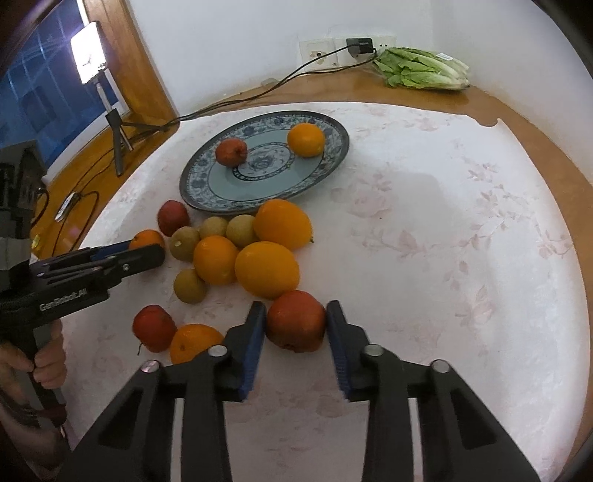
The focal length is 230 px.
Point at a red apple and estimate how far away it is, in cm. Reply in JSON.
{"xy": [297, 323], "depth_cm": 10.4}
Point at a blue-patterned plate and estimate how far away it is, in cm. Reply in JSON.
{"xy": [193, 193], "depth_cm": 20.2}
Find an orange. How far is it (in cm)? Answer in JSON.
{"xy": [306, 140], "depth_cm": 18.6}
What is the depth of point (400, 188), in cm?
17.0
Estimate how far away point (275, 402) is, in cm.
10.6
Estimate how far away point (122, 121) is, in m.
0.364
